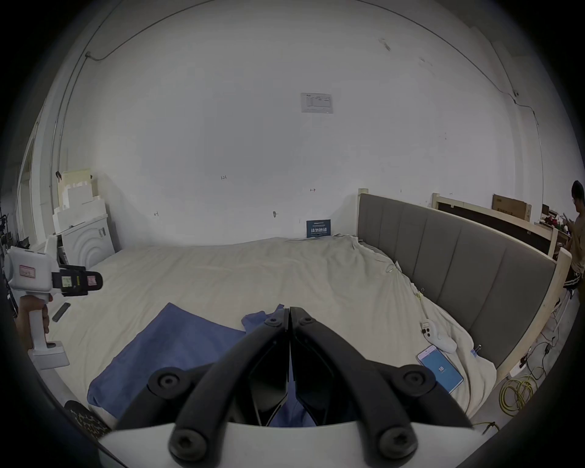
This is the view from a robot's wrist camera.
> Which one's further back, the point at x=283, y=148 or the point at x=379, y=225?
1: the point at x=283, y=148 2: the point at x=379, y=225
1
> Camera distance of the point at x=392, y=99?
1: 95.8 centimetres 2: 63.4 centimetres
1
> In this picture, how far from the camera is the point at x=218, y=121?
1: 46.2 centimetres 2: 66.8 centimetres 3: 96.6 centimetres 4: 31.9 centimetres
3
